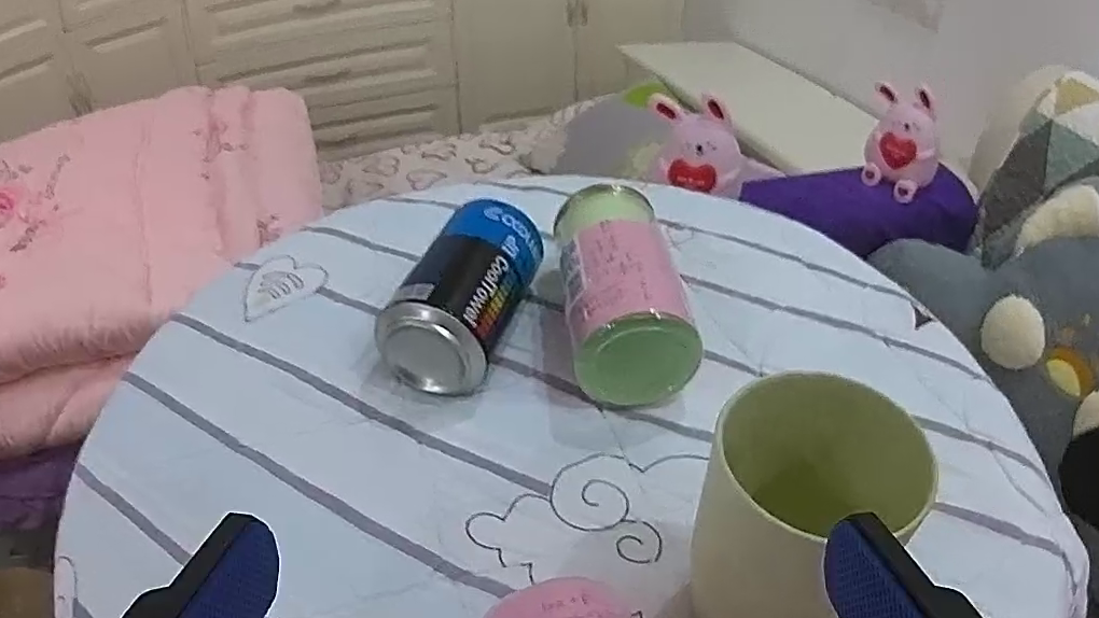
The pink-green canister @ (629, 317) width? (in centimeters) Tell me briefly.
Roughly 6.1 centimeters.
How far off is the blue-black can @ (444, 322) from whoever took this picture? (in centimeters) Answer in a sentence.
The blue-black can @ (444, 322) sits about 32.3 centimeters away.
Looking at the picture, what's the actual width of the blue-black can @ (444, 322)? (in centimeters) Tell me briefly.
roughly 5.8 centimeters
Which is more close to camera, the pink-green canister @ (629, 317) or the pale green cup @ (809, 453)? Answer in a sentence.
It's the pale green cup.
